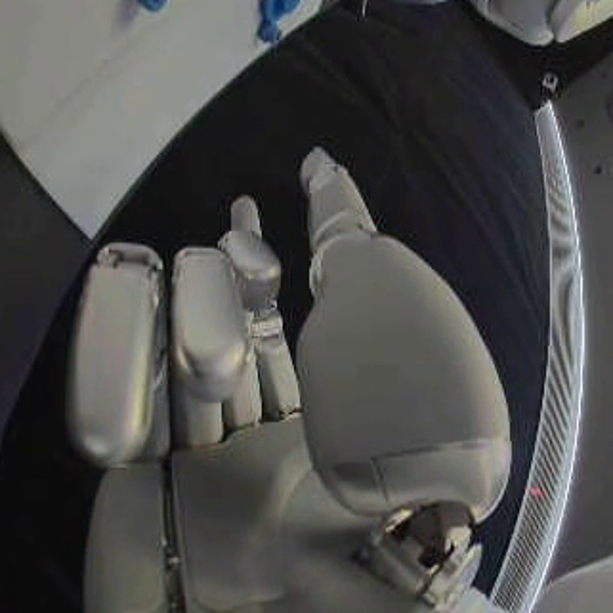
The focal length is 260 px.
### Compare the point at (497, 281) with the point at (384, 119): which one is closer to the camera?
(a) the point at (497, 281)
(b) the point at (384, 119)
b

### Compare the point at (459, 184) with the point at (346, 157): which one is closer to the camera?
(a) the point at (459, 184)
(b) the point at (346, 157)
b

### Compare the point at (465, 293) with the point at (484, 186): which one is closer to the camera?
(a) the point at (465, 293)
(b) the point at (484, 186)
a

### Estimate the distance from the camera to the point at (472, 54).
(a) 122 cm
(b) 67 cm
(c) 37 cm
a

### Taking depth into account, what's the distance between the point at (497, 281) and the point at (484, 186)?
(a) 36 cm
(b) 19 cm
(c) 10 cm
a

